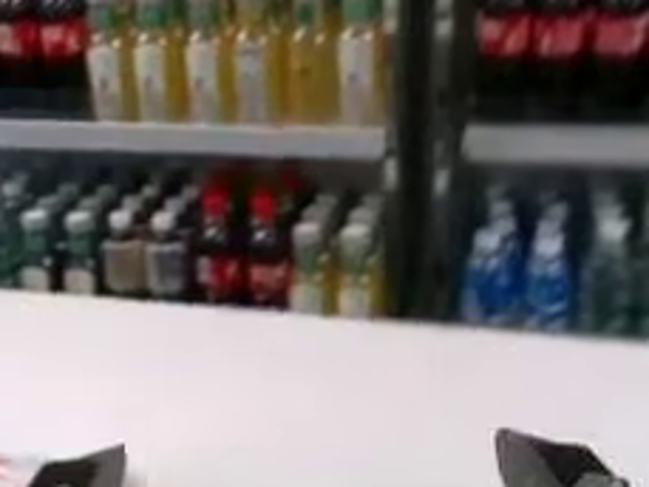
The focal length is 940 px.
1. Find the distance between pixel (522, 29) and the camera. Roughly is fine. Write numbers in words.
four feet
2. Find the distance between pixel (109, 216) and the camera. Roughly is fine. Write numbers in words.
five feet
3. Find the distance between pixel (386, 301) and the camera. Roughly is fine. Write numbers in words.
four feet
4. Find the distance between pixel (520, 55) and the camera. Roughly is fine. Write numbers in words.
four feet
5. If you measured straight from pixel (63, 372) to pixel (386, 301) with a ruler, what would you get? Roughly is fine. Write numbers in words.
three feet
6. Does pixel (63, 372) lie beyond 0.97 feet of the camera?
yes
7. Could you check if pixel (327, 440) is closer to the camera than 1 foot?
no
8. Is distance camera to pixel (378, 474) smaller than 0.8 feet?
no
